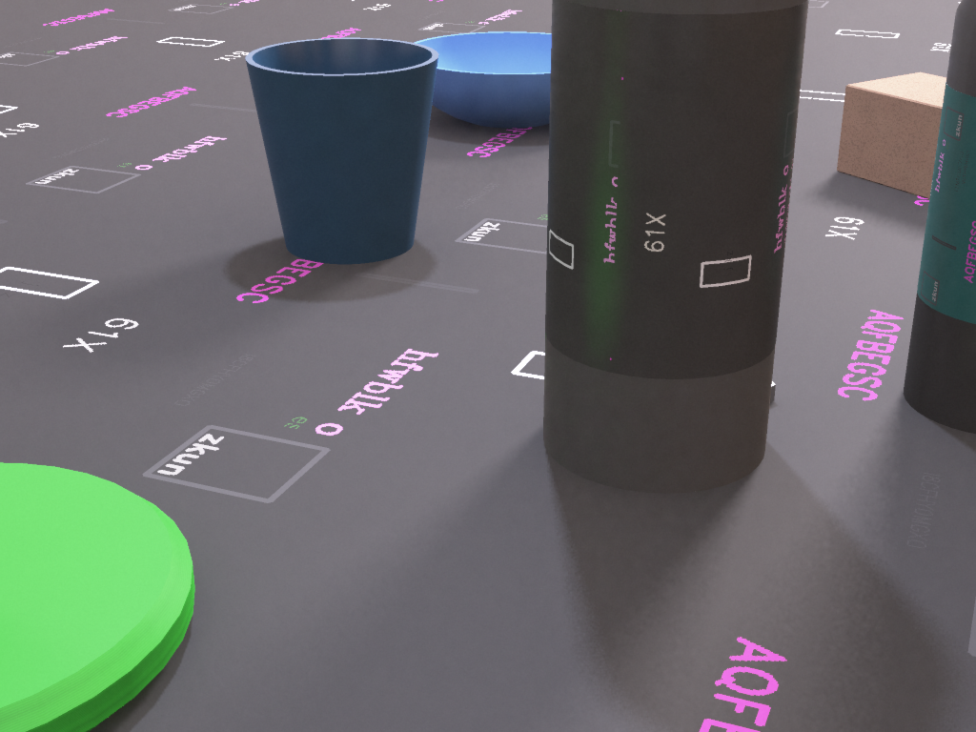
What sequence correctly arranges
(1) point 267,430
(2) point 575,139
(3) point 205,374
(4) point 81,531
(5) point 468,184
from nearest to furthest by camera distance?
(4) point 81,531
(2) point 575,139
(1) point 267,430
(3) point 205,374
(5) point 468,184

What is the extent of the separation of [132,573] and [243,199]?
396mm

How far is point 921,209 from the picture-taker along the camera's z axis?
2.346 feet

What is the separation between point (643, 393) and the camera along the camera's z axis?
1.387 feet

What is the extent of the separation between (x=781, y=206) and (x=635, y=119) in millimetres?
58

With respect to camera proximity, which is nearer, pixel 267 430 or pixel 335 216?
pixel 267 430

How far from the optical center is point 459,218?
27.47 inches

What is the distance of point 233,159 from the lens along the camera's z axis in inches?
31.50

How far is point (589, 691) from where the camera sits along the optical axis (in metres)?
0.343

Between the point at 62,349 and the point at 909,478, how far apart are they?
324mm

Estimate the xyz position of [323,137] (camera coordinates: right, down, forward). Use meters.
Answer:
(-0.072, -0.100, 0.601)

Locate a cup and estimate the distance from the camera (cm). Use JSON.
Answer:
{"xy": [345, 142], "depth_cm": 60.2}

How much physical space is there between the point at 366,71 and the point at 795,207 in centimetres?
23.4

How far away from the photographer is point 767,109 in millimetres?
394

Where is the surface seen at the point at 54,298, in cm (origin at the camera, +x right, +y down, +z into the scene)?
(-18.8, -2.9, 59.2)

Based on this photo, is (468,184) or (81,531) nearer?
(81,531)

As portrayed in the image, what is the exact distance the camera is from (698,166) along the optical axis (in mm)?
393

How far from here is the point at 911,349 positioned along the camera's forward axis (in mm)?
494
